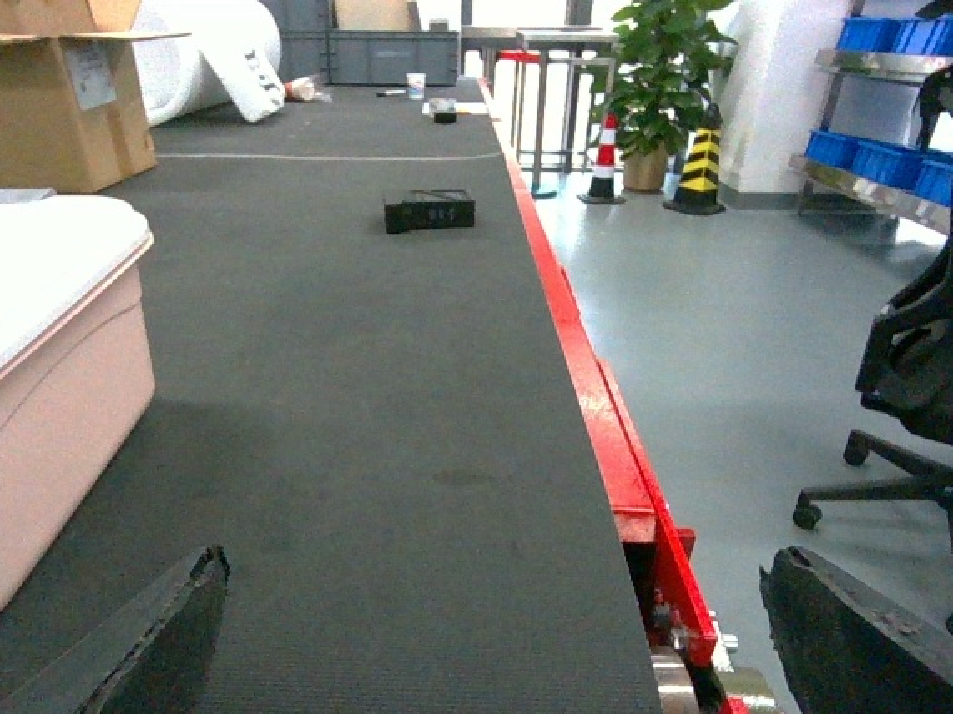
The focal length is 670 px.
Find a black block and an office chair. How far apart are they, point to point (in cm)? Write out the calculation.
Black block: at (429, 212), depth ≈ 98.4 cm
Office chair: at (913, 382), depth ≈ 137.5 cm
Offset in the image plane ≈ 103.4 cm
Depth offset = 137.5 - 98.4 = 39.1 cm
Straight-line distance = √(offset in the image plane² + depth offset²) = √(103.4² + 39.1²) = 110.5 cm
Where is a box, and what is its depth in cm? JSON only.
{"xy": [2, 467], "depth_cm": 33.7}
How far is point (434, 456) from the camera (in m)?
0.491
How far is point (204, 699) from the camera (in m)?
0.328
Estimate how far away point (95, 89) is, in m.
1.167
